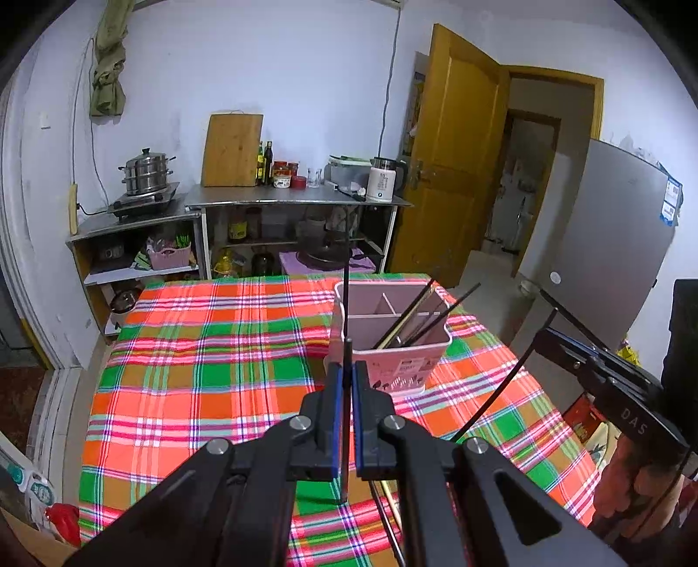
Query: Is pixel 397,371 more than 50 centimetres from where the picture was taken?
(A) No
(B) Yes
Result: A
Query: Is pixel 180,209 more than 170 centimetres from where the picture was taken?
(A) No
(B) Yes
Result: A
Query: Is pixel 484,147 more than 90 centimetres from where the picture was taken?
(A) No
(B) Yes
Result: B
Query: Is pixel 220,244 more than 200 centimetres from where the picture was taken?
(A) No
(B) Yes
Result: A
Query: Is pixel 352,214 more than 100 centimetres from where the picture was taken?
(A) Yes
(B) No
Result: A
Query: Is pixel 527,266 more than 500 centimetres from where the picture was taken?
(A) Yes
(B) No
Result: B
